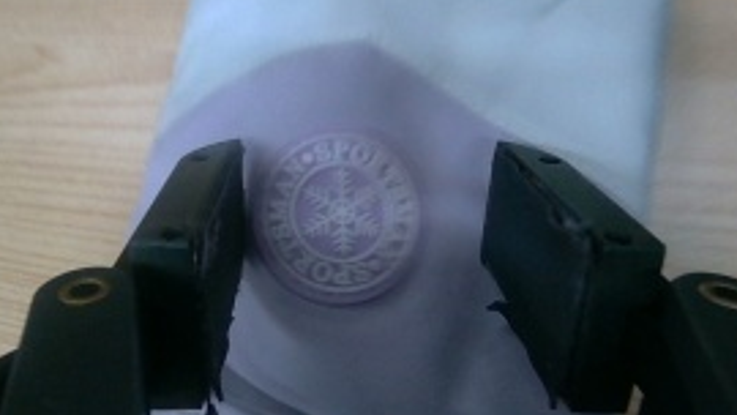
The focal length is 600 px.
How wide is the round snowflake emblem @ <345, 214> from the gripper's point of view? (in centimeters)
about 2.9 centimeters
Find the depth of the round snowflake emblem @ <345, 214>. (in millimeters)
about 100 millimeters
